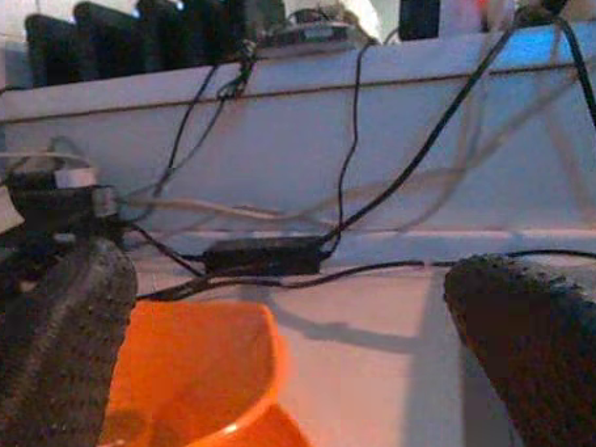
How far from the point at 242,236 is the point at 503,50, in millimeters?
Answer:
Approximately 333 millimeters.
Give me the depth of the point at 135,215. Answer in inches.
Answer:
Approximately 26.2 inches.
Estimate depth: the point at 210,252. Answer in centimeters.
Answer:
Approximately 58.6 centimeters.
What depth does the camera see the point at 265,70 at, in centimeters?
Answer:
Approximately 57.4 centimeters.
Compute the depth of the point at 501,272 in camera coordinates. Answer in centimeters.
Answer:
Approximately 9.4 centimeters.
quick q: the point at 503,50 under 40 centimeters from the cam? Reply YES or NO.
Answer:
NO.
